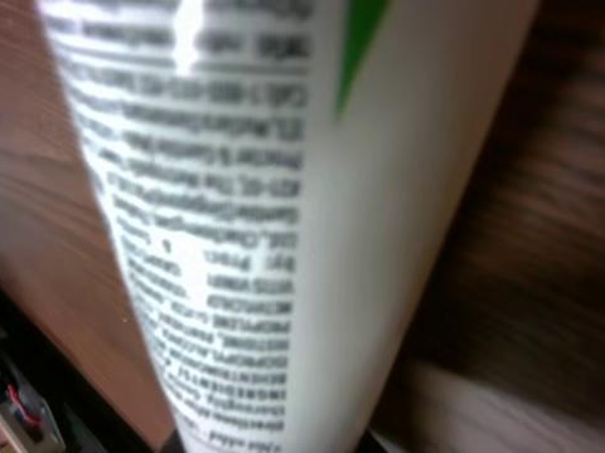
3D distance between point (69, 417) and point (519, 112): 33.8cm
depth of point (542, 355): 7.5cm
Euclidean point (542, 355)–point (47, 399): 32.2cm
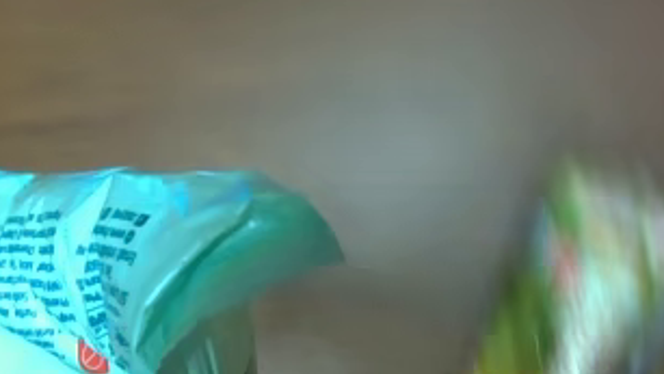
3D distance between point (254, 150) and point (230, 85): 3.9cm
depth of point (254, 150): 37.6cm
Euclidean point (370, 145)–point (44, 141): 18.4cm
